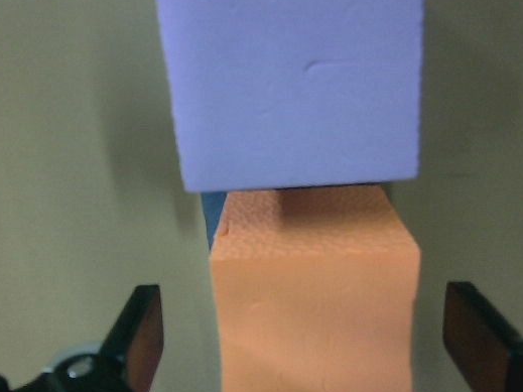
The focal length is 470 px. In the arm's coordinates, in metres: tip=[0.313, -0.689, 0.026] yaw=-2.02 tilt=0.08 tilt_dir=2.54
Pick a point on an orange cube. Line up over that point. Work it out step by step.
Orange cube: at (316, 320)
Going straight down, the gripper lands at: (303, 292)
Gap right in the image ~ 0.003 m
Gap up in the image ~ 0.009 m (as if seen from straight overhead; perspective puts the point's pixel below the landing spot)
Image right, in the arm's axes = (cos(yaw), sin(yaw)) = (cos(-2.02), sin(-2.02)) = (-0.434, -0.901)
Image up, in the arm's axes = (-sin(yaw), cos(yaw)) = (0.901, -0.434)
Move = gap right * image right + gap up * image up = 0.003 * (-0.434, -0.901) + 0.009 * (0.901, -0.434) = (0.007, -0.007) m
New position = tip + move = (0.313, -0.689) + (0.007, -0.007) = (0.320, -0.696) m
Length of the move = sqrt(0.007**2 + (-0.007)**2) = 0.010 m
Lined up before the move (within 0.02 m)? 0.010 < 0.02, so yes
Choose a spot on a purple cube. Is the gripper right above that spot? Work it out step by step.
Purple cube: at (291, 58)
Going straight down, the gripper lands at: (303, 292)
Gap right in the image ~ -0.003 m
Gap up in the image ~ 0.078 m
Image right, in the arm's axes = (cos(yaw), sin(yaw)) = (cos(-2.02), sin(-2.02)) = (-0.434, -0.901)
Image up, in the arm's axes = (-sin(yaw), cos(yaw)) = (0.901, -0.434)
Move = gap right * image right + gap up * image up = -0.003 * (-0.434, -0.901) + 0.078 * (0.901, -0.434) = (0.072, -0.031) m
New position = tip + move = (0.313, -0.689) + (0.072, -0.031) = (0.385, -0.720) m
Length of the move = sqrt(0.072**2 + (-0.031)**2) = 0.078 m
Lined up (within 0.02 m)? 0.078 >= 0.02, so no
